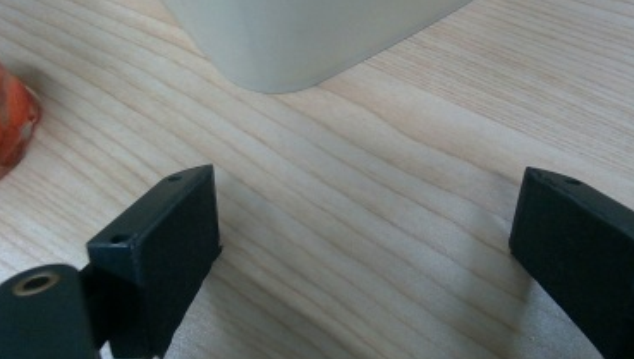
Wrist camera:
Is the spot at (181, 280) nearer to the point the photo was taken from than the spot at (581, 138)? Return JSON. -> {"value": true}
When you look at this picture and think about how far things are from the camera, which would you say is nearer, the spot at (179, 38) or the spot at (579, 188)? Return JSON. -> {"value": "spot at (579, 188)"}
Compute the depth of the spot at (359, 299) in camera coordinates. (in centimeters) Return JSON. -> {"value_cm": 9.5}
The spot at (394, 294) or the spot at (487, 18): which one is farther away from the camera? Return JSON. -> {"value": "spot at (487, 18)"}
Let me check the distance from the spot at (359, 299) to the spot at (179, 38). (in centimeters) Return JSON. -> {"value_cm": 11.3}
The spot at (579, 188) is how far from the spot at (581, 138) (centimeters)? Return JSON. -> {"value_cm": 5.2}
